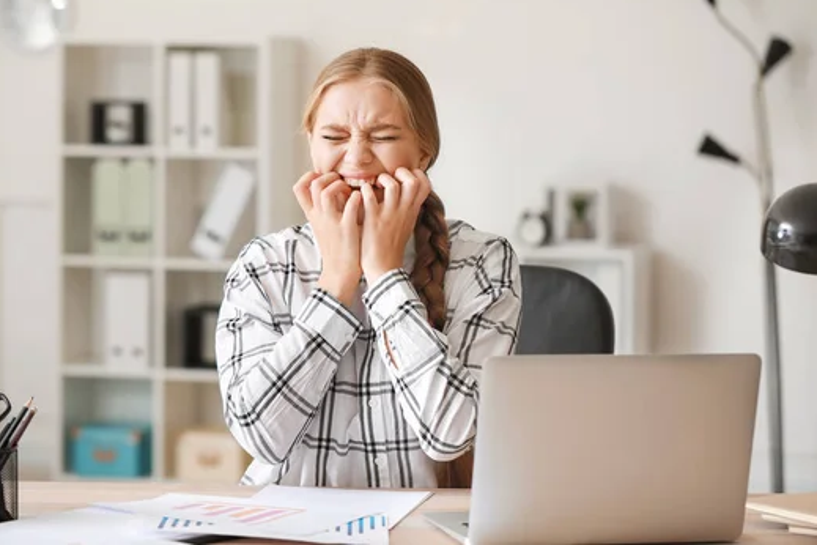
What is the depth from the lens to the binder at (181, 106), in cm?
449.6
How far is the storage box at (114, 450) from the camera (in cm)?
460.9
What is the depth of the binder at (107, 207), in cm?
454.3
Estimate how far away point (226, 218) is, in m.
4.56
